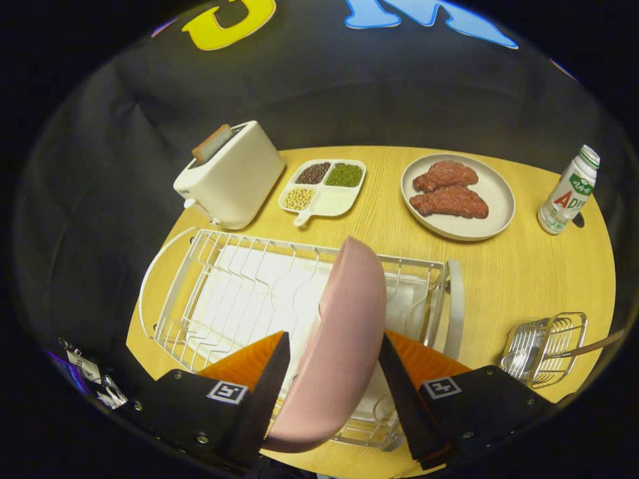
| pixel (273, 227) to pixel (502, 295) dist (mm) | 404 |
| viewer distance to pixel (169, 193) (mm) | 820 |
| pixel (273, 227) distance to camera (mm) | 411 |
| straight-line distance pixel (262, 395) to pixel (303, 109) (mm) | 588 |
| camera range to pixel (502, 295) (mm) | 205 |
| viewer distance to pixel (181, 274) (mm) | 318 |
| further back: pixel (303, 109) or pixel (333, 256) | pixel (303, 109) |
